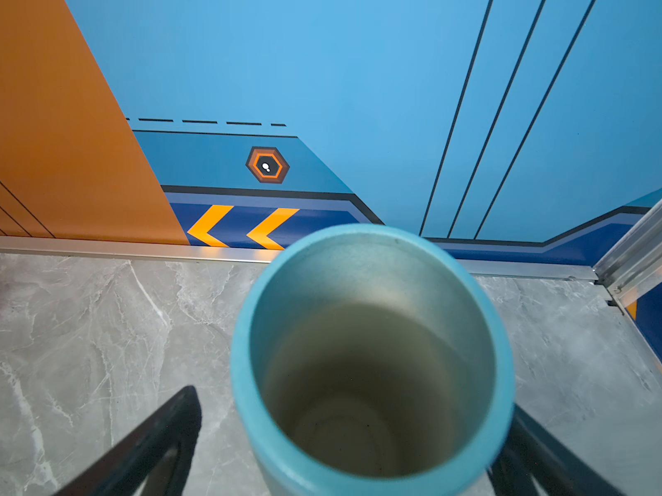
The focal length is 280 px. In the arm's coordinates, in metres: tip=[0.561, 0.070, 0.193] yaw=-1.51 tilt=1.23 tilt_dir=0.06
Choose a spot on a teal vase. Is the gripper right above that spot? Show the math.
Teal vase: at (372, 232)
Spot straight below the gripper: (333, 471)
Offset right in the picture ≈ 0.012 m
Offset up in the picture ≈ 0.034 m
Picture right, in the arm's axes = (cos(yaw), sin(yaw)) = (cos(-1.51), sin(-1.51)) = (0.061, -0.998)
Picture up, in the arm's axes = (-sin(yaw), cos(yaw)) = (0.998, 0.061)
Move = offset right · picture right + offset up · picture up = 0.012 · (0.061, -0.998) + 0.034 · (0.998, 0.061) = (0.035, -0.010) m
Target = tip + move = (0.561, 0.070) + (0.035, -0.010) = (0.596, 0.060) m
Length of the move = √(0.035² + (-0.010)²) = 0.036 m
Lined up (within 0.02 m)? 0.036 ≥ 0.02, so no
